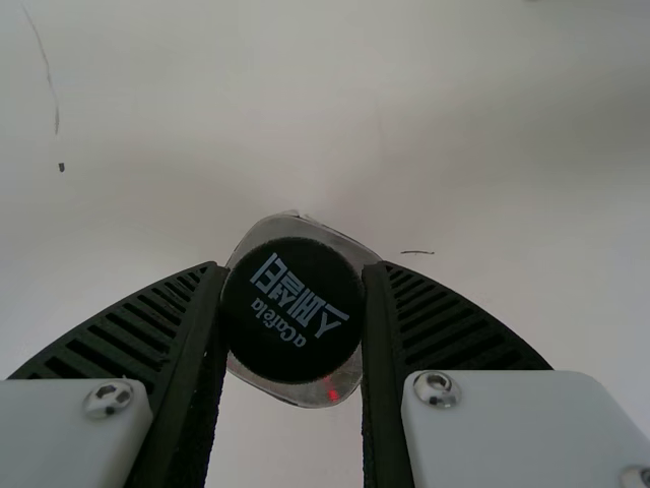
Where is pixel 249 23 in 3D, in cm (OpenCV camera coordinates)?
(-5.7, -16.2, 29.8)

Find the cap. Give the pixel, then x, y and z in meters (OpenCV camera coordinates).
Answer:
(293, 310), at (-0.009, 0.019, 0.106)

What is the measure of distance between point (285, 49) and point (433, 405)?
289mm

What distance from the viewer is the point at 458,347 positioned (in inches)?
3.32

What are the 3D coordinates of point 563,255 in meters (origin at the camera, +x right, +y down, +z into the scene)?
(0.166, 0.012, 0.274)

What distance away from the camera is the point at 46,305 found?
0.862ft

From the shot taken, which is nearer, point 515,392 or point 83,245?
point 515,392

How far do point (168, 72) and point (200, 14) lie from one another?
53 millimetres

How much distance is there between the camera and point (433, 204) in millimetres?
278

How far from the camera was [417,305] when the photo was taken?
0.102 m

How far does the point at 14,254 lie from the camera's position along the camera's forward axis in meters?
0.268

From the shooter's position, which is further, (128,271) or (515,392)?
(128,271)

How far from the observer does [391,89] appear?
291 mm

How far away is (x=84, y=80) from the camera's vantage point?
11.36 inches

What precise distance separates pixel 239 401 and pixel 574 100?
12.63 inches

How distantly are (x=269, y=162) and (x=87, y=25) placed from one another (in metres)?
0.176

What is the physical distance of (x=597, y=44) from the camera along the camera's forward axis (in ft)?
0.983

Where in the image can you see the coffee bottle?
[259,232]
